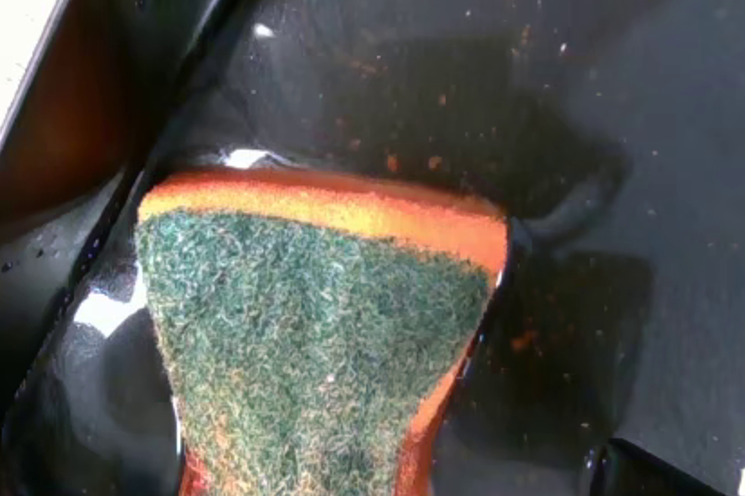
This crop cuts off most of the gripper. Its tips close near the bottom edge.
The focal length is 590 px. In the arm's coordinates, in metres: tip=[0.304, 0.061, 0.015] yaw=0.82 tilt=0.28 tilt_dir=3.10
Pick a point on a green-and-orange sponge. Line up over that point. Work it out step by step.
Green-and-orange sponge: at (311, 374)
Spot straight below the gripper: (300, 471)
Error right in the image ≈ 0.002 m
Error up in the image ≈ 0.017 m
Image right, in the arm's axes = (cos(yaw), sin(yaw)) = (cos(0.82), sin(0.82)) = (0.682, 0.731)
Image up, in the arm's axes = (-sin(yaw), cos(yaw)) = (-0.731, 0.682)
Move = error right × image right + error up × image up = 0.002 × (0.682, 0.731) + 0.017 × (-0.731, 0.682) = (-0.011, 0.013) m
Goal = tip + move = (0.304, 0.061) + (-0.011, 0.013) = (0.293, 0.074) m
Length of the move = √((-0.011)² + 0.013²) = 0.017 m
Lined up before moving (within 0.02 m)? 0.017 < 0.02, so yes
